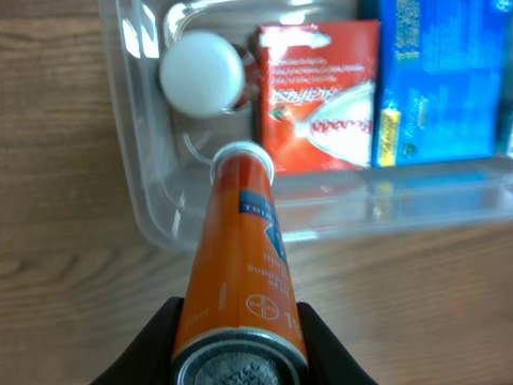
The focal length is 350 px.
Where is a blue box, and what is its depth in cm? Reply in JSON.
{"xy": [442, 35], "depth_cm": 20.1}
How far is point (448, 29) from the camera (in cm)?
20.0
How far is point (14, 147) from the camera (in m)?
0.23
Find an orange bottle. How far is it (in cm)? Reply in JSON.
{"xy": [238, 347], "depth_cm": 6.7}
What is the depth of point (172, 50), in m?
0.12
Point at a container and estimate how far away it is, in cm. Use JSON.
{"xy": [328, 203], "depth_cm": 27.0}
